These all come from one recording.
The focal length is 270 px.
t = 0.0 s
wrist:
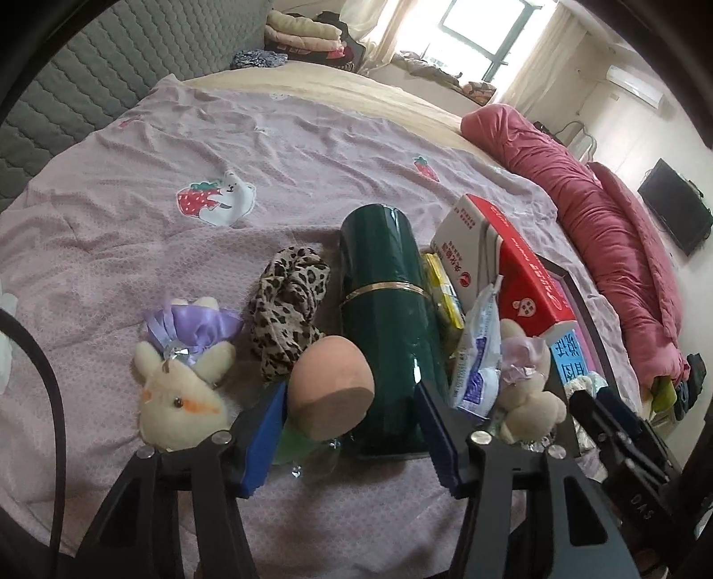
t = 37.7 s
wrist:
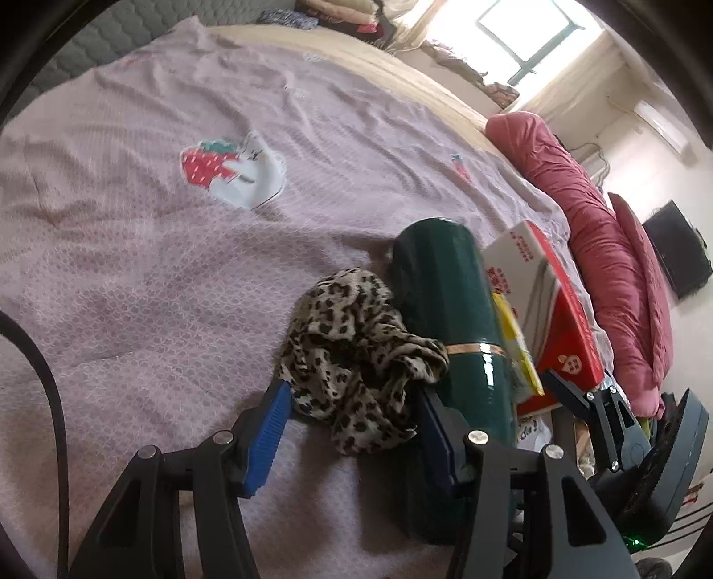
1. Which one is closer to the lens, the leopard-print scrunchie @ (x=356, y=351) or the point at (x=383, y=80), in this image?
The leopard-print scrunchie @ (x=356, y=351)
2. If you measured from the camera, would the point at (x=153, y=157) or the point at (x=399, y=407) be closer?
The point at (x=399, y=407)
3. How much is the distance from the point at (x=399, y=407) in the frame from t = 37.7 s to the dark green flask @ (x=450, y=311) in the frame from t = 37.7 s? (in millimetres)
58 millimetres
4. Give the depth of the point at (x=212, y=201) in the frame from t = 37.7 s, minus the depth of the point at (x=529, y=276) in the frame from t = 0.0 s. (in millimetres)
-58 millimetres
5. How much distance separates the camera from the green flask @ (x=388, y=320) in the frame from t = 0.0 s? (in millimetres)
156 millimetres
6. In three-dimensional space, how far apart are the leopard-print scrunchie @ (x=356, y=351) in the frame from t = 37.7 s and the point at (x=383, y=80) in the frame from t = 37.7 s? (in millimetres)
754 millimetres
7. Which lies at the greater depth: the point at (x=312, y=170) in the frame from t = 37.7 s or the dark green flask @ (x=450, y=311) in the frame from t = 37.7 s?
The point at (x=312, y=170) in the frame from t = 37.7 s
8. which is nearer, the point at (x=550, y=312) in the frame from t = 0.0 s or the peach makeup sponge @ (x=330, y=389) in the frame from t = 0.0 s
The peach makeup sponge @ (x=330, y=389) in the frame from t = 0.0 s
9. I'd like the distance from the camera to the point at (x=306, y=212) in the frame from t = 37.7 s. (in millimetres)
182 millimetres
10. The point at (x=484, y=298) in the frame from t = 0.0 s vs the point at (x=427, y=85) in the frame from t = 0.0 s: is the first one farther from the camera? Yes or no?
No
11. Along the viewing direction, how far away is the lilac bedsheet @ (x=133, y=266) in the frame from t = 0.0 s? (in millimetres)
158 millimetres
